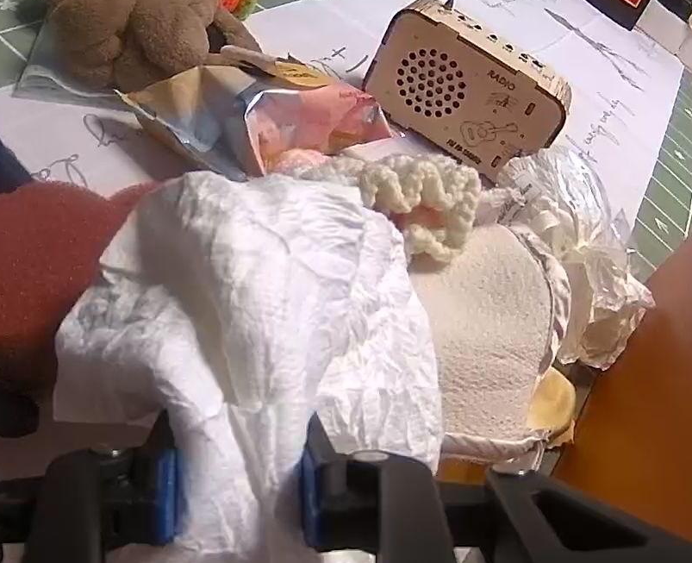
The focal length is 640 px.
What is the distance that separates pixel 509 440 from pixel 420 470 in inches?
5.13

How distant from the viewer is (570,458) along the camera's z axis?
26.0 centimetres

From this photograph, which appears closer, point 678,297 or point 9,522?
point 9,522

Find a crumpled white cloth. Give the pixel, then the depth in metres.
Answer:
(278,295), 0.125 metres

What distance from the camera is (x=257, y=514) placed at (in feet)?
0.369

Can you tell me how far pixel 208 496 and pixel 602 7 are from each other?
0.999 metres

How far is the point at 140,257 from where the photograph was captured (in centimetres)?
13.6

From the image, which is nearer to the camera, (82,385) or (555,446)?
(82,385)

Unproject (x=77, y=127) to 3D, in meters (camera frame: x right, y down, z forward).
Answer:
(-0.124, -0.073, 0.278)

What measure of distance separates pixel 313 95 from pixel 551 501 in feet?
0.776

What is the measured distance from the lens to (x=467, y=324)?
0.226m

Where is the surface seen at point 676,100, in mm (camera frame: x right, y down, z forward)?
(439, -228, 742)

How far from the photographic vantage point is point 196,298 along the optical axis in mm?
126

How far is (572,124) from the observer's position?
51.2 cm

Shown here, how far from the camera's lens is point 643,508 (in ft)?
0.540

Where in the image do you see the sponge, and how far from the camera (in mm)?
(11,260), 169 mm

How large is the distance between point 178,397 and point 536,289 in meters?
0.162

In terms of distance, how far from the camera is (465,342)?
21.8 cm

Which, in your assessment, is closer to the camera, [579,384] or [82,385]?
[82,385]
